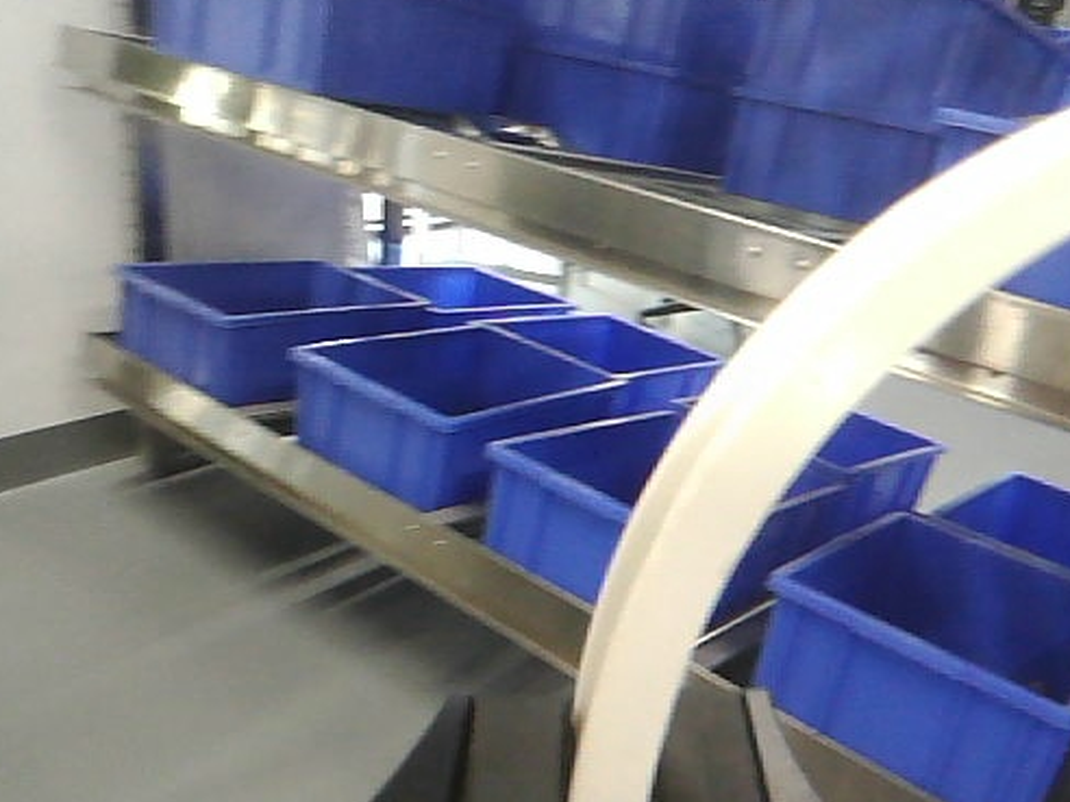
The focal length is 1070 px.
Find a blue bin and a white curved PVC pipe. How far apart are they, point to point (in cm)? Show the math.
Blue bin: at (401, 409), depth ≈ 163.7 cm
White curved PVC pipe: at (1034, 190), depth ≈ 8.3 cm
Difference in the image plane ≈ 32.9 cm
Depth difference = 163.7 - 8.3 = 155.4 cm
Straight-line distance = sqrt(difference in the image plane^2 + depth difference^2) = sqrt(32.9^2 + 155.4^2) = 158.8 cm
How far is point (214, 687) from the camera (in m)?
1.797
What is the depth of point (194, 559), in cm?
213.2
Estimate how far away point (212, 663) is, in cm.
185.9
